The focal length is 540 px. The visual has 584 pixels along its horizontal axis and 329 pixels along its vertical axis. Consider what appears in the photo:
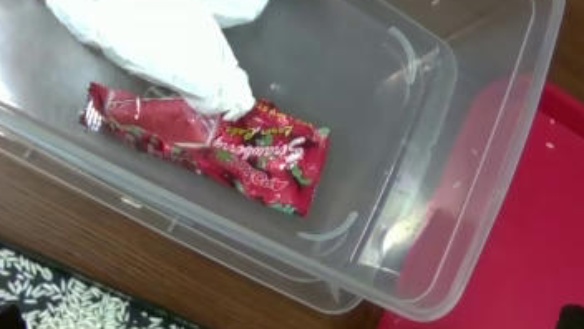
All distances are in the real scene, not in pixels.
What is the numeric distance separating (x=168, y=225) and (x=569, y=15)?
327mm

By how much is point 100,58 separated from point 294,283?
167 millimetres

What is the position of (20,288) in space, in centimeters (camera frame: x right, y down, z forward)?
(-13.8, 6.3, 27.5)

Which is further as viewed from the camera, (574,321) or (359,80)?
(359,80)

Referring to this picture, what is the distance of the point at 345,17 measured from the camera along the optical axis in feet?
1.114

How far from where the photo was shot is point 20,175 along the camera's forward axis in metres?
0.283

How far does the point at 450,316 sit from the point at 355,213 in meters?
0.090

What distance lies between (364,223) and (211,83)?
12.4 centimetres

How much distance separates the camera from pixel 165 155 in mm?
281

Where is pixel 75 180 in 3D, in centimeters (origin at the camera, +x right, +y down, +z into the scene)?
(-11.6, 0.8, 29.0)

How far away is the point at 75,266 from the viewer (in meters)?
0.286

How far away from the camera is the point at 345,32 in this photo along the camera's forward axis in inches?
13.32

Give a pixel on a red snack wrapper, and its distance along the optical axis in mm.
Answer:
[211,142], 290 mm

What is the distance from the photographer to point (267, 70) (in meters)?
0.322

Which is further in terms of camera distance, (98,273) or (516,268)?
(516,268)

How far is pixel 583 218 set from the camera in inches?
14.78

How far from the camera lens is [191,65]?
0.283m

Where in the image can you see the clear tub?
(493, 40)

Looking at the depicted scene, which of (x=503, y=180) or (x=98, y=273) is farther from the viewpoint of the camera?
(x=98, y=273)
